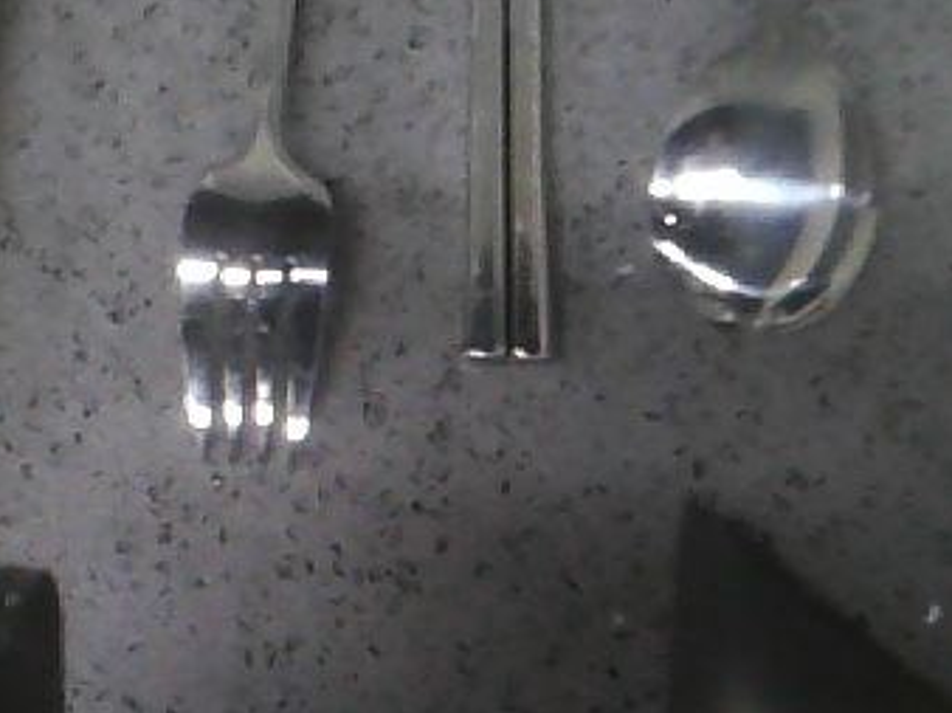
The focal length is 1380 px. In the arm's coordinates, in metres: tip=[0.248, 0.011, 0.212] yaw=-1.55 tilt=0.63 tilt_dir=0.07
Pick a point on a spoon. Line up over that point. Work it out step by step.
Spoon: at (761, 178)
Where the gripper would land: (408, 660)
Offset right in the picture ≈ 0.063 m
Offset up in the picture ≈ 0.077 m
Picture right, in the arm's axes = (cos(yaw), sin(yaw)) = (cos(-1.55), sin(-1.55)) = (0.021, -1.000)
Picture up, in the arm's axes = (-sin(yaw), cos(yaw)) = (1.000, 0.021)
Move = offset right × picture right + offset up × picture up = 0.063 × (0.021, -1.000) + 0.077 × (1.000, 0.021) = (0.078, -0.061) m
New position = tip + move = (0.248, 0.011) + (0.078, -0.061) = (0.326, -0.050) m
Length of the move = √(0.078² + (-0.061)²) = 0.099 m
Lined up before moving (within 0.02 m)? 0.099 ≥ 0.02, so no
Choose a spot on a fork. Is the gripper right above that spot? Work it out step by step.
Fork: at (254, 269)
Where the gripper would land: (408, 660)
Offset right in the picture ≈ -0.023 m
Offset up in the picture ≈ 0.063 m
Picture right, in the arm's axes = (cos(yaw), sin(yaw)) = (cos(-1.55), sin(-1.55)) = (0.021, -1.000)
Picture up, in the arm's axes = (-sin(yaw), cos(yaw)) = (1.000, 0.021)
Move = offset right × picture right + offset up × picture up = -0.023 × (0.021, -1.000) + 0.063 × (1.000, 0.021) = (0.063, 0.024) m
New position = tip + move = (0.248, 0.011) + (0.063, 0.024) = (0.311, 0.035) m
Length of the move = √(0.063² + 0.024²) = 0.067 m
Lined up (within 0.02 m)? 0.067 ≥ 0.02, so no
